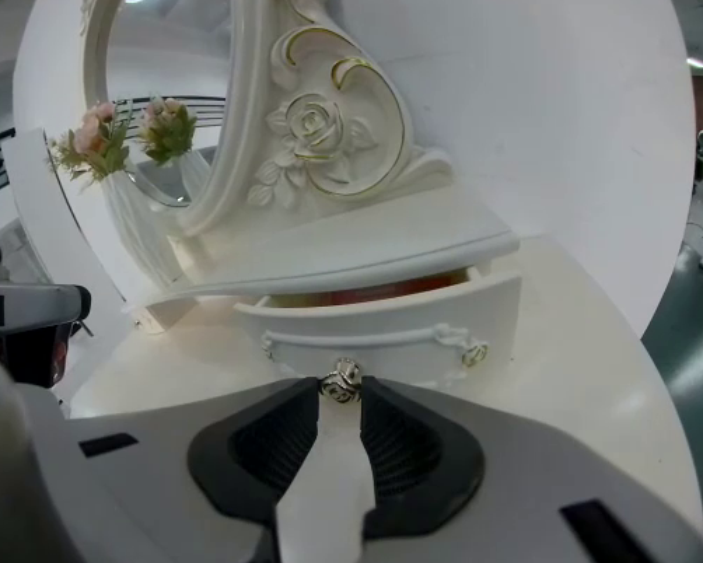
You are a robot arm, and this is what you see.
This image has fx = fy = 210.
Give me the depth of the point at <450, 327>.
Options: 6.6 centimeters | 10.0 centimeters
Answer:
10.0 centimeters
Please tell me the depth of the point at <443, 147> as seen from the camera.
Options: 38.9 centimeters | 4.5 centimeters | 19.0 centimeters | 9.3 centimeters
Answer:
19.0 centimeters
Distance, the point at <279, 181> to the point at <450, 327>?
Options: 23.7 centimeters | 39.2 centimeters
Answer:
23.7 centimeters
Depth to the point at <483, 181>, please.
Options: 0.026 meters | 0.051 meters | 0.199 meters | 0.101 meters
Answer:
0.199 meters
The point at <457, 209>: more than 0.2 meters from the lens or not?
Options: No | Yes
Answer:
No
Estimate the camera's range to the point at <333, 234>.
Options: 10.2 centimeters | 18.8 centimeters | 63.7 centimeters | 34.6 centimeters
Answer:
18.8 centimeters
